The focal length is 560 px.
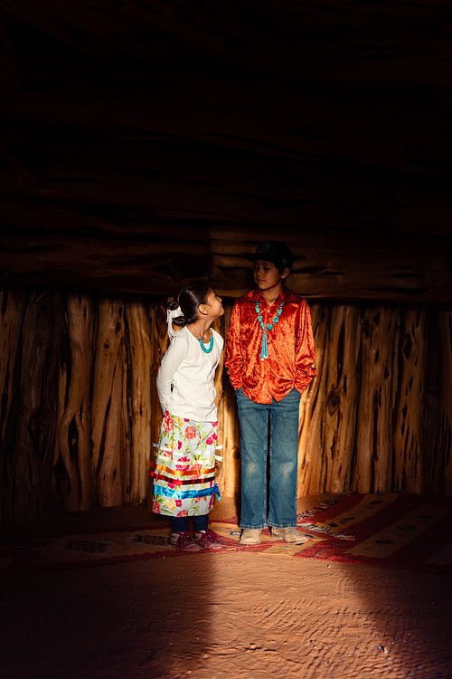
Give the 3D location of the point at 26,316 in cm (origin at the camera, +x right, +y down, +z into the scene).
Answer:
(-154, -18, 432)

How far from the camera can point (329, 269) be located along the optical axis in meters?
4.54

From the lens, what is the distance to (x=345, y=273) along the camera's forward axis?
456 cm

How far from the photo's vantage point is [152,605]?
294 cm

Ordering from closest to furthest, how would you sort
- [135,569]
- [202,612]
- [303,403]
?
1. [202,612]
2. [135,569]
3. [303,403]

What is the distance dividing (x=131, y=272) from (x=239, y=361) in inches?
41.9

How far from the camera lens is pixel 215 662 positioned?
242cm

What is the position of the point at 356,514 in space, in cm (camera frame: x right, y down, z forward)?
(106, 142, 454)

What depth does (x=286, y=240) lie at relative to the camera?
445 centimetres

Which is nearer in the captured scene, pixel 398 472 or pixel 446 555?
pixel 446 555

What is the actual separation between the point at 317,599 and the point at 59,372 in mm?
2568

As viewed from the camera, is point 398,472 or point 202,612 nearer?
point 202,612

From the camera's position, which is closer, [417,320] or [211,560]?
[211,560]

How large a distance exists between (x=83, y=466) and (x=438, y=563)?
8.79ft

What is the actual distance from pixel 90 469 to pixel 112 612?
1776 mm

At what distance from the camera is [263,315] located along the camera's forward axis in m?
4.06

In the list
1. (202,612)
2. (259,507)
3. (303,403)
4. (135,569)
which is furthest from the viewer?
(303,403)

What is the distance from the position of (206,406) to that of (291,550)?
3.75 ft

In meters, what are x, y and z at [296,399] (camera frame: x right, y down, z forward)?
(0.51, 0.43, 4.03)

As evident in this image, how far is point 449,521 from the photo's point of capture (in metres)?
4.35

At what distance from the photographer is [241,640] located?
260cm

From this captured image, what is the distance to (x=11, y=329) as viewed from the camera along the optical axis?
14.1 ft

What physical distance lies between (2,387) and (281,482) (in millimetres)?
2211
